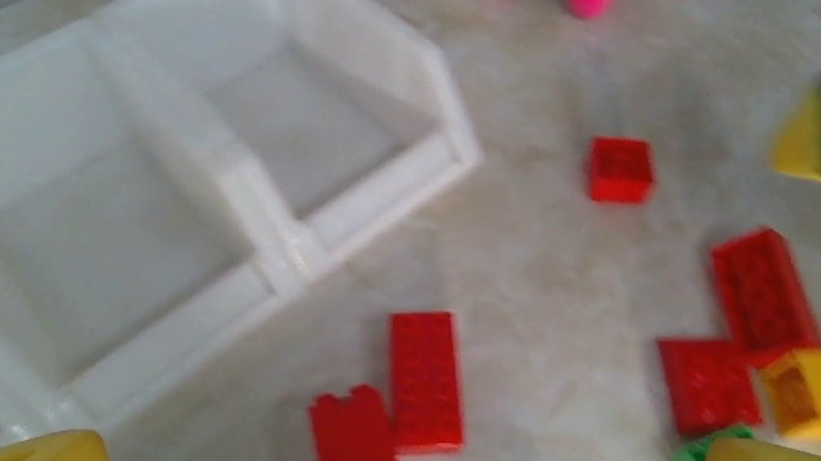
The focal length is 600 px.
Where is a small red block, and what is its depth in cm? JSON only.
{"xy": [619, 162], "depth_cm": 33.4}
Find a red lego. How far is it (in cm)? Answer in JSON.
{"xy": [428, 425], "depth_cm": 25.9}
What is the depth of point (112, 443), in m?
0.28
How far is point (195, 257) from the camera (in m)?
0.32
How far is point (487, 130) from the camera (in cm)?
37.6
